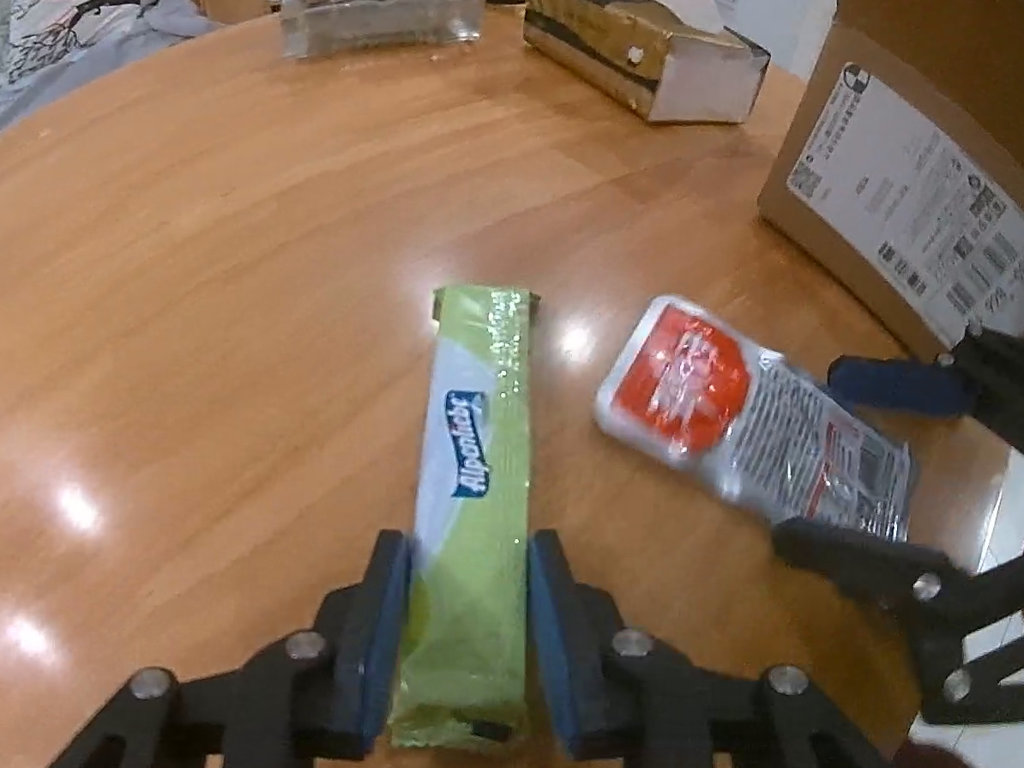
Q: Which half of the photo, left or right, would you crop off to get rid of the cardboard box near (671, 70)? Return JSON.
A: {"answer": "right"}
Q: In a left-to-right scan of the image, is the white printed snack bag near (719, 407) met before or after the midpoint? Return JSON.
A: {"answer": "after"}
